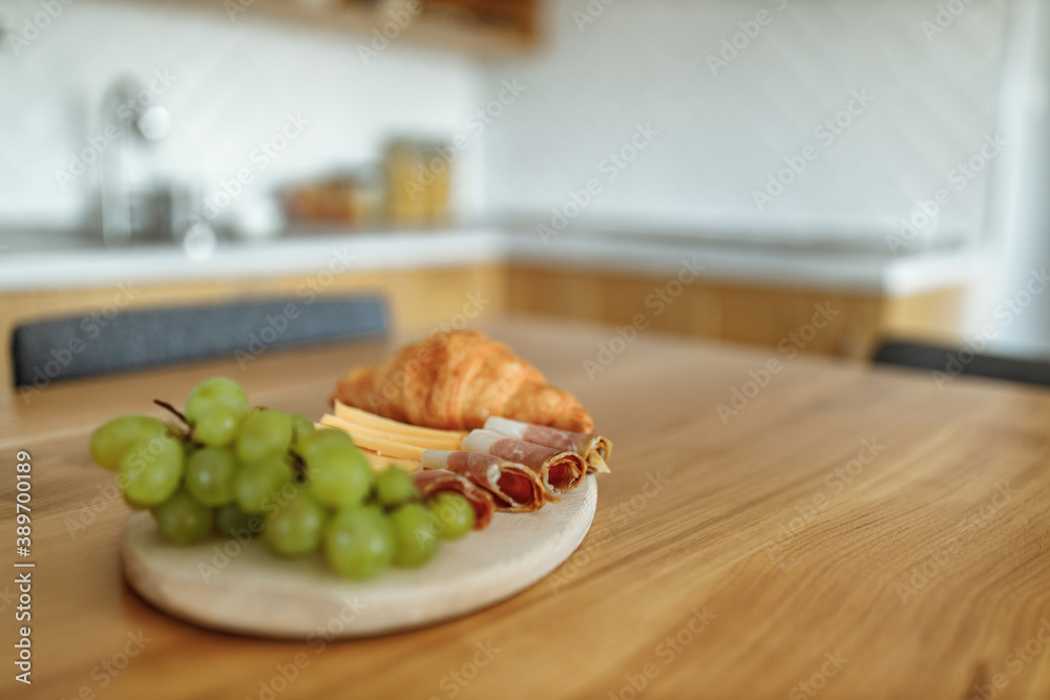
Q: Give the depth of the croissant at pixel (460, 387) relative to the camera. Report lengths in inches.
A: about 28.6 inches
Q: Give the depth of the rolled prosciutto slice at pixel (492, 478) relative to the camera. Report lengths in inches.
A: about 24.7 inches
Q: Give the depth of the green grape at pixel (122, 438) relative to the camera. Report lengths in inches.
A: about 23.6 inches
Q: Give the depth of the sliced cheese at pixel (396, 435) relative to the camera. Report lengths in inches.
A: about 28.3 inches
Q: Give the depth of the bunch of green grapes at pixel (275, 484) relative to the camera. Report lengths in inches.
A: about 22.3 inches
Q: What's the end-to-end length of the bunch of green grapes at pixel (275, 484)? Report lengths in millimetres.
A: about 158 millimetres
